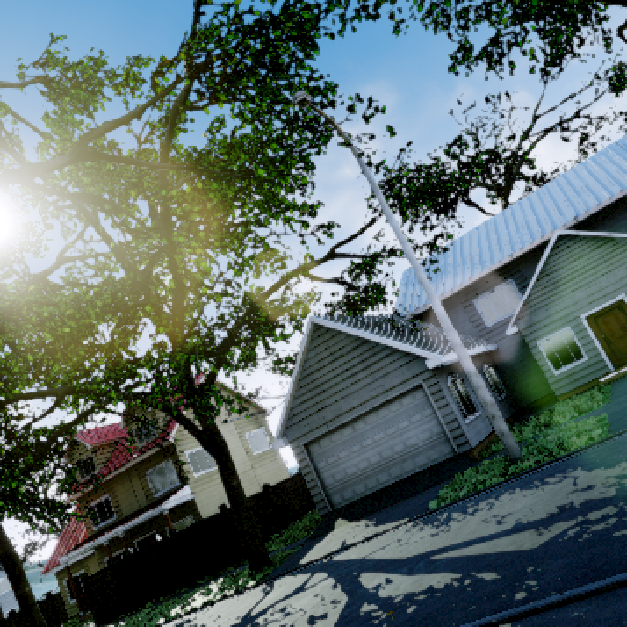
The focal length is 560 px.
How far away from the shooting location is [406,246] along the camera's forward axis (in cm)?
1460

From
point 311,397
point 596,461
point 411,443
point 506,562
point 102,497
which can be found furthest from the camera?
point 102,497

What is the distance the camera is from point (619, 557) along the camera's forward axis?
5381 millimetres

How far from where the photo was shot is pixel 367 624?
291 inches

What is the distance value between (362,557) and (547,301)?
12833mm

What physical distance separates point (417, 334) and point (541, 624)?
16362 mm

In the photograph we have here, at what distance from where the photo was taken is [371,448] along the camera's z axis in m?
18.8

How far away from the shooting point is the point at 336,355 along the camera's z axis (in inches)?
761

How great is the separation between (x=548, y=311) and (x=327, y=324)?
8441mm

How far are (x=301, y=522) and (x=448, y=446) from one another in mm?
8896

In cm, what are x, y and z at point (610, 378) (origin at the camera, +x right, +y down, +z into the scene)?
(1024, 224, 1845)

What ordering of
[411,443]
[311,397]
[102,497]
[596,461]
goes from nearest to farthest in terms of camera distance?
[596,461], [411,443], [311,397], [102,497]

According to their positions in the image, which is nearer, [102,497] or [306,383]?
[306,383]

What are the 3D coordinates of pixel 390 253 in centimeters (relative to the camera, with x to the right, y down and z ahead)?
(280, -211, 1964)

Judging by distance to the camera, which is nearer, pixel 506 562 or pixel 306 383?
pixel 506 562

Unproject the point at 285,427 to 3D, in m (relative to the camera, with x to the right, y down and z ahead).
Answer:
(-0.90, 4.06, 20.35)

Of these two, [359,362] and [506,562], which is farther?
[359,362]

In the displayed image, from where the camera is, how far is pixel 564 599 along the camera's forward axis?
5031 millimetres

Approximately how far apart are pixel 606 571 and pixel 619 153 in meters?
24.5

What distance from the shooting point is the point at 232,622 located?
1205 centimetres

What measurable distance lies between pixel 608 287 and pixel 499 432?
939cm

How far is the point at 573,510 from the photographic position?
298 inches

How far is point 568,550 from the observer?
246 inches
